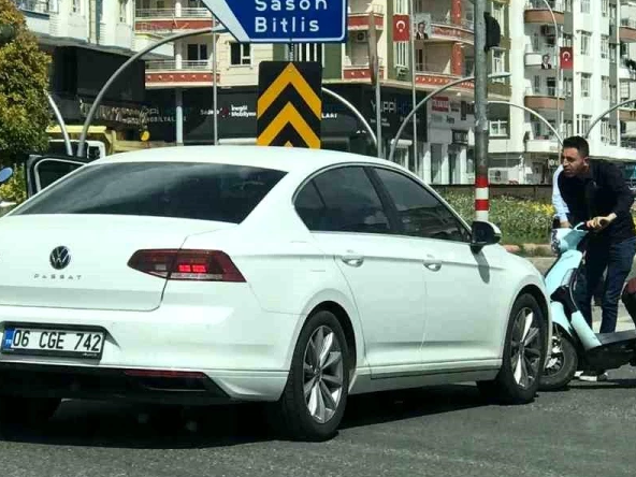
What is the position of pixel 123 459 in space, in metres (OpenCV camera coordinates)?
(-0.91, 1.03, 9.47)

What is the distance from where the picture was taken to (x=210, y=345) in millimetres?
9635

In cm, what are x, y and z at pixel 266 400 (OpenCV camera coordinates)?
(-25, 79, 993)

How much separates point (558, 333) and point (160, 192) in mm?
4132

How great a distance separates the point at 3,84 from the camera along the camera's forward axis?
5281cm

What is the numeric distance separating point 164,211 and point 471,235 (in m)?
2.56

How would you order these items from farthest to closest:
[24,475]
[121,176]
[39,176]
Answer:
1. [39,176]
2. [121,176]
3. [24,475]

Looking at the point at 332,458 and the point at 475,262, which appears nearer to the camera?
the point at 332,458

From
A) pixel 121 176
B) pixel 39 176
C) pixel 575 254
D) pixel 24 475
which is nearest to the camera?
pixel 24 475

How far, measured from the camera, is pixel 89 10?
76.9 metres

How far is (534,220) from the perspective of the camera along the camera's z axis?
35700 millimetres

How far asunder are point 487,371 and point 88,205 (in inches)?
118

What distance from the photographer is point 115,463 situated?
9294mm

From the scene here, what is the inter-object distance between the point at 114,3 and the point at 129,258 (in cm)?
6983

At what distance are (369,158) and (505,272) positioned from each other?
4.24 feet

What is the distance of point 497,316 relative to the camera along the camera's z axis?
1232 centimetres

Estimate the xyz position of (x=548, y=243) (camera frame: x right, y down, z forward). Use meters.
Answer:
(3.67, 0.08, 32.25)

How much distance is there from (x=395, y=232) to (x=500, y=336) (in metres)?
1.37

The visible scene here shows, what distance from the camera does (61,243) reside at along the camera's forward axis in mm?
9919

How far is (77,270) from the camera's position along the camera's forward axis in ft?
32.2

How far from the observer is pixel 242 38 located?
17846 mm

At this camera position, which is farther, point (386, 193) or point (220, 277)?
point (386, 193)
